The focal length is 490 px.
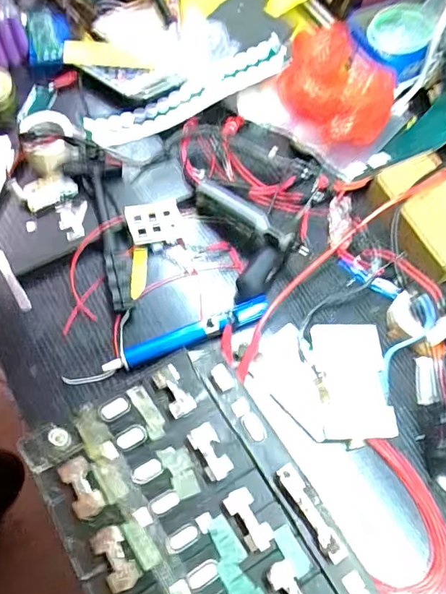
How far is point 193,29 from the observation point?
68.2 centimetres

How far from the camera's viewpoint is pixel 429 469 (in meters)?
0.48

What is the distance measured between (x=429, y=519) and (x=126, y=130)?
1.891 ft

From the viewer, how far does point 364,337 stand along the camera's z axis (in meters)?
0.53

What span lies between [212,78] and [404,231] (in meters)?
0.32

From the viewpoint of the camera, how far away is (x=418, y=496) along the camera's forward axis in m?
0.47

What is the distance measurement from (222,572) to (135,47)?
2.265 ft

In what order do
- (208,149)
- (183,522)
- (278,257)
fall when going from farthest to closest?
1. (208,149)
2. (278,257)
3. (183,522)

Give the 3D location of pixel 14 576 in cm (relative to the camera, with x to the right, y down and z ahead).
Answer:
(-44.5, 59.5, 101.3)

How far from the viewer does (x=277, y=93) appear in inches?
26.88

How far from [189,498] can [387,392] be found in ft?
0.82

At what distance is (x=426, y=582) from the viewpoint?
43.4 centimetres

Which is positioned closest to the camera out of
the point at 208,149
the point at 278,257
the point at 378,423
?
the point at 378,423

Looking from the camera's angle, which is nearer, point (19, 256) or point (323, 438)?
point (323, 438)

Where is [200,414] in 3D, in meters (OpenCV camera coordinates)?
(-0.019, 0.097, 0.400)

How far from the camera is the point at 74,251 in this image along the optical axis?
55.7 centimetres

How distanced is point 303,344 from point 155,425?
20.6 centimetres

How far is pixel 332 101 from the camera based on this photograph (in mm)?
616

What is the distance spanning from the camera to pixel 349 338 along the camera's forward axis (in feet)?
1.73

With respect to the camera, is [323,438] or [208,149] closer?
[323,438]

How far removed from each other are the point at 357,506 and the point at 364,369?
0.14 metres

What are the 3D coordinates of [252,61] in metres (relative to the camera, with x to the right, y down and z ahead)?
(0.040, -0.323, 0.675)

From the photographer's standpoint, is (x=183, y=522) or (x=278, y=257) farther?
(x=278, y=257)
